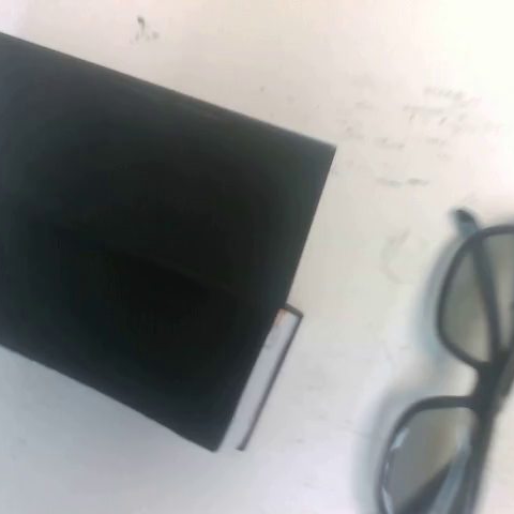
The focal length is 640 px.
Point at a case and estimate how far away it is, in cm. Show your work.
Position in the image: (145, 246)
Endpoints: (71, 377), (167, 90)
Apparent size = √((167 - 71)² + (377 - 90)²) = 303 px
Physical size ≈ 13.0 cm
Depth = focal length × physical size / apparent size = 640 × 13.0 / 303 = 27.5 cm
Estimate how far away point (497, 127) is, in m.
0.30
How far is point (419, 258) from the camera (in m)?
0.30
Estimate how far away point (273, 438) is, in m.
0.30
